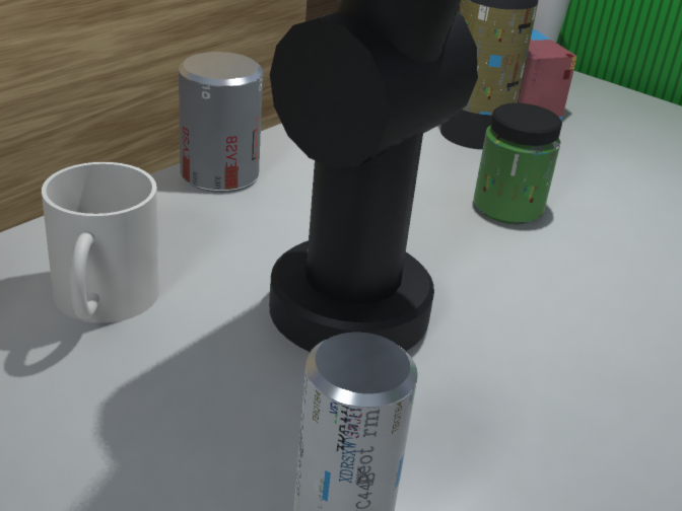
1. What's the distance from my viewpoint to the mug at (103, 240)? Give it in inches.
24
2. Quick one: depth of the surface at (626, 154)? Give it in inches.
38
3. I need to know if the surface at (239, 45) is closer than 100 inches to the camera.
Yes.
4. So is the can at (219, 121) further from the camera than 45 inches, would you say?
No.
5. Camera-to-jar at (518, 163) range? Give it in inches.
30
